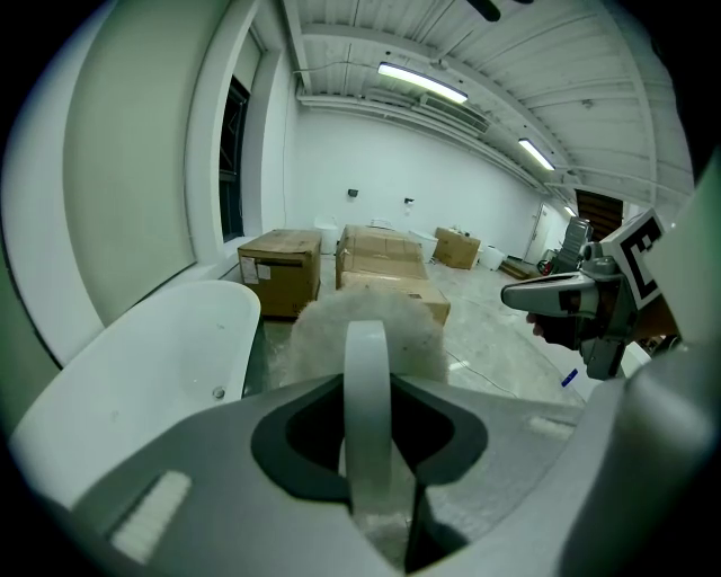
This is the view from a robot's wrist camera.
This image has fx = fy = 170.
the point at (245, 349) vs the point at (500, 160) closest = point at (245, 349)
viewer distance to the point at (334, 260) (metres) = 2.4
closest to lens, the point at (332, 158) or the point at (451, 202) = point at (332, 158)
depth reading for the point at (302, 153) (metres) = 2.2
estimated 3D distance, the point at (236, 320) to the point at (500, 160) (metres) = 4.6
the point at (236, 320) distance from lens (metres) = 0.6
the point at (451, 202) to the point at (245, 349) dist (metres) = 3.8
